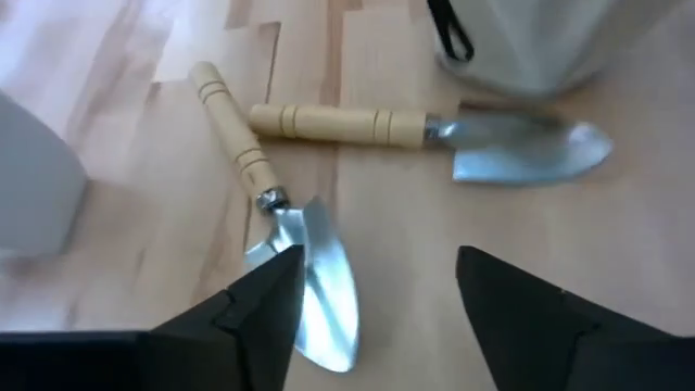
Prompt: If the image were flipped so that up becomes down, which side of the wooden handle near (312, 123) would the trowel near (519, 146) be on, left or right?
Response: right

Prompt: Would a small move of the gripper to the camera's left take it farther from the trowel near (519, 146)?
Response: yes

